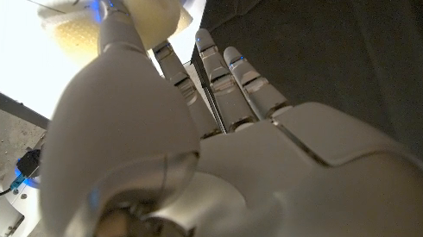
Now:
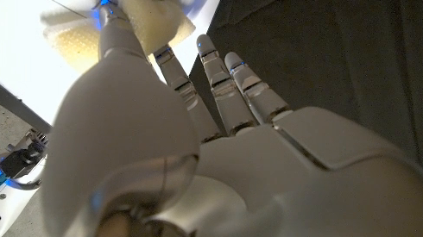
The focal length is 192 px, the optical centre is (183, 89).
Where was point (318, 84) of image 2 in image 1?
[335, 67]
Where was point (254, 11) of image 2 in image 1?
[261, 0]
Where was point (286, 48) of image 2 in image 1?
[297, 33]
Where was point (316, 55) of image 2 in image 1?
[330, 37]
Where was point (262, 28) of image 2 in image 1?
[271, 16]
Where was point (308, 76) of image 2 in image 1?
[323, 59]
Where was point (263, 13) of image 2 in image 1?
[271, 0]
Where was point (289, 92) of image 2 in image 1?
[305, 78]
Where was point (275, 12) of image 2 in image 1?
out of view
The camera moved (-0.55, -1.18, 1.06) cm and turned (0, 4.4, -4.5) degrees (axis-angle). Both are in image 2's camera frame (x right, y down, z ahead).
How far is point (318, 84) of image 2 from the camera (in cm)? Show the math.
Match in image 1: (335, 67)
Lens distortion: small
With the camera's turn undone = (335, 67) rotated by (0, -4.4, 4.5) degrees = (314, 79)
Parallax in y = 79 - 84 = -5 px, too small to triangulate
Depth by eye ~ 49.8 cm
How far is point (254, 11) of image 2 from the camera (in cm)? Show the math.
Match in image 1: (261, 0)
Lens distortion: small, but non-square pixels can throw off triangulation
Depth by eye ~ 58.0 cm
